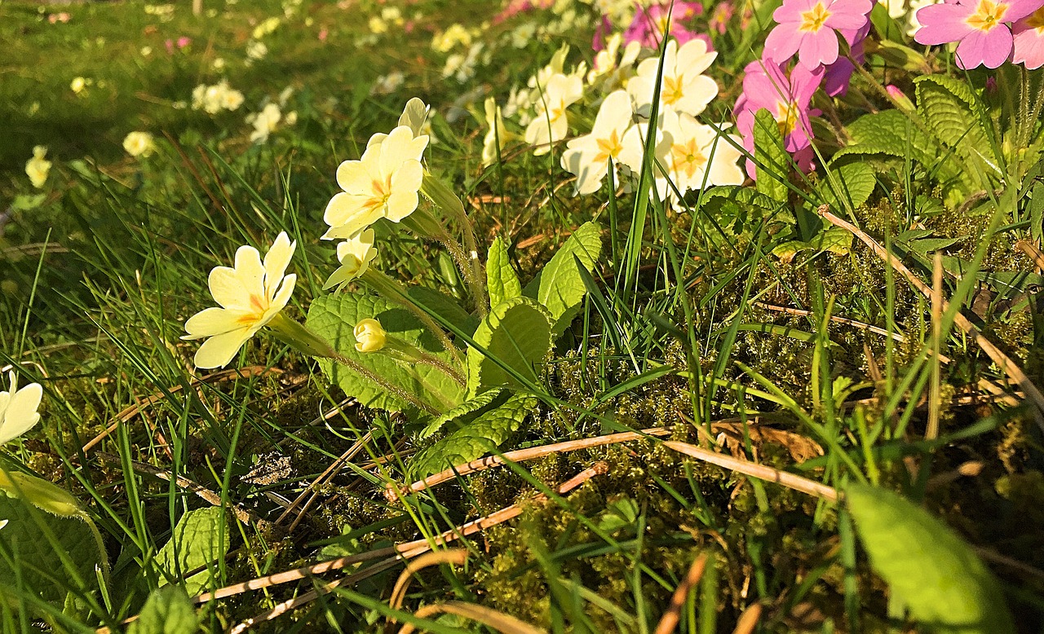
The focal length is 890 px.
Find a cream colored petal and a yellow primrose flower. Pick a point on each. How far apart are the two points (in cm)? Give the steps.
Cream colored petal: at (276, 261), depth ≈ 18.9 cm
Yellow primrose flower: at (242, 301), depth ≈ 19.4 cm
Offset in the image plane ≈ 1.2 cm
Depth offset = 19.4 - 18.9 = 0.5 cm
Total distance = √(offset in the image plane² + depth offset²) = √(1.2² + 0.5²) = 1.3 cm
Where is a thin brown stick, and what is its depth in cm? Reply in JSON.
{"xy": [518, 457], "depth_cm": 18.4}
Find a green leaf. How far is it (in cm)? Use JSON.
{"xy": [384, 367], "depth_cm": 21.4}
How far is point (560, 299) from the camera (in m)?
0.22
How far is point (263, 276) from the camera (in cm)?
19.3
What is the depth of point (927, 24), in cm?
20.7
